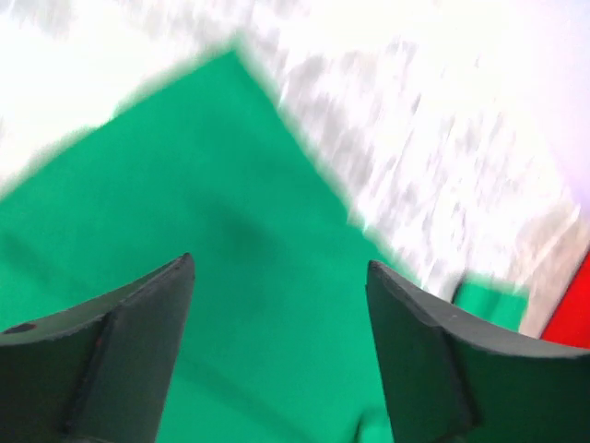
1. is the green cloth @ (197,171) more right than the gripper fingers
No.
2. Please tell me the depth of the green cloth @ (197,171) as seen from the camera. Give it in inches. Just the number.
10.3
